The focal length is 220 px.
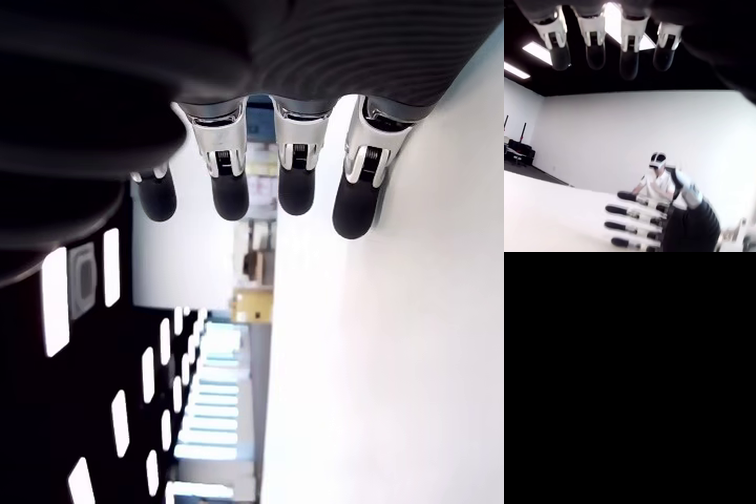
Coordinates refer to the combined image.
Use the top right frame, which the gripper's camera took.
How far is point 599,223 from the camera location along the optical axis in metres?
0.380

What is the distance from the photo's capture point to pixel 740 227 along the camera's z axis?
229 mm

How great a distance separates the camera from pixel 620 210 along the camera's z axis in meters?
0.321

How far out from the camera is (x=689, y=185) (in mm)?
230

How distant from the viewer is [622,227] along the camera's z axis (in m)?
0.309

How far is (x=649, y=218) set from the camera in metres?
0.303

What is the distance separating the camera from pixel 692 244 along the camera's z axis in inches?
9.15

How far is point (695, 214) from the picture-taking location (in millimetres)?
233
